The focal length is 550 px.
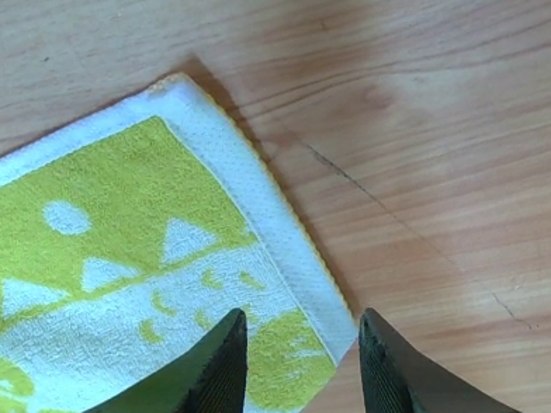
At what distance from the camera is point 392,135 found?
155mm

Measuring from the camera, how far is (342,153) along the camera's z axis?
6.29 inches

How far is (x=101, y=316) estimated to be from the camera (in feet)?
0.672

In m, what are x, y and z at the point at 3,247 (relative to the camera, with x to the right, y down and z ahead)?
(-0.091, 0.014, 0.185)

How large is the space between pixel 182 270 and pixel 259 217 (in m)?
0.037

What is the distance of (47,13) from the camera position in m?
0.137

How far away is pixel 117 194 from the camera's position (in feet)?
0.556

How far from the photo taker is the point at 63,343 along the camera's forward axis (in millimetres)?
208

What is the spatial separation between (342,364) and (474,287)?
66 mm

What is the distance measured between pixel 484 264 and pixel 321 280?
58mm

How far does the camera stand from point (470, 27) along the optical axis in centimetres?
13.5

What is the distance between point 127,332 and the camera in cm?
20.7

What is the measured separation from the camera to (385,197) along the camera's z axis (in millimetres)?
169

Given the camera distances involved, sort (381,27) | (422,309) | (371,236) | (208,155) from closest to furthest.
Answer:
(381,27) → (208,155) → (371,236) → (422,309)

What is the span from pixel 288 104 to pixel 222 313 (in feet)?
0.285

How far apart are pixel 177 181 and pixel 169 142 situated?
0.047ft

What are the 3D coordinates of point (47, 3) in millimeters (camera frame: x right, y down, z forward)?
(-54, -48, 136)

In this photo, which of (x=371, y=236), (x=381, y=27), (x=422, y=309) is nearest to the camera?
(x=381, y=27)

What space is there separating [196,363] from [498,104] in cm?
10.6

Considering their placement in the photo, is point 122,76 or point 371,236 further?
point 371,236

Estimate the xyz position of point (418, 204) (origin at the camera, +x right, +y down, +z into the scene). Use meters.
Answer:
(0.045, -0.001, 0.170)

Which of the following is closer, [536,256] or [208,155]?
[208,155]

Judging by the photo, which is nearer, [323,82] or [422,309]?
[323,82]
